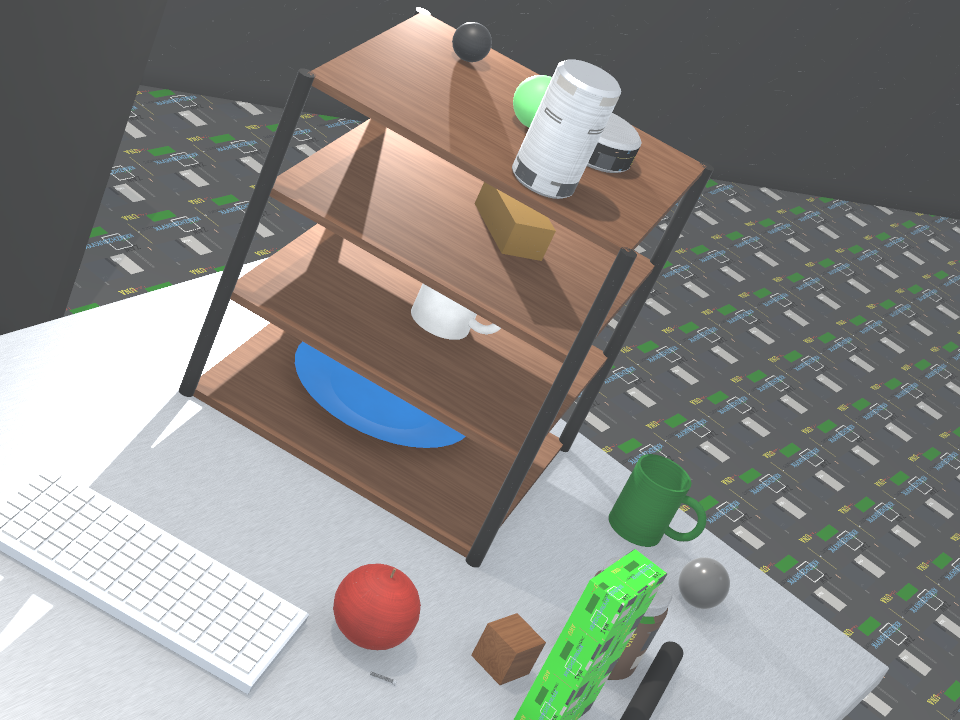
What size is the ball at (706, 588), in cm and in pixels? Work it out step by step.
Actual span ≈ 5.5 cm
Opposite edges: (692, 560), (715, 605)
Span in the image = √((715 - 692)² + (605 - 560)²) = 51 px
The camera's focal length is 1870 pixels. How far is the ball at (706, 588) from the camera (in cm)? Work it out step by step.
Depth = focal length × actual span / span in the image = 1870 × 5.5 / 51 = 201.7 cm
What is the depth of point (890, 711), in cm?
357.4
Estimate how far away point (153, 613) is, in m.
1.697
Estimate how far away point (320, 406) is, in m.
2.093
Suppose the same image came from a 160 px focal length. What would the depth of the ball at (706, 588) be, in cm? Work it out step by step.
Depth = focal length × actual span / span in the image = 160 × 5.5 / 51 = 17.3 cm
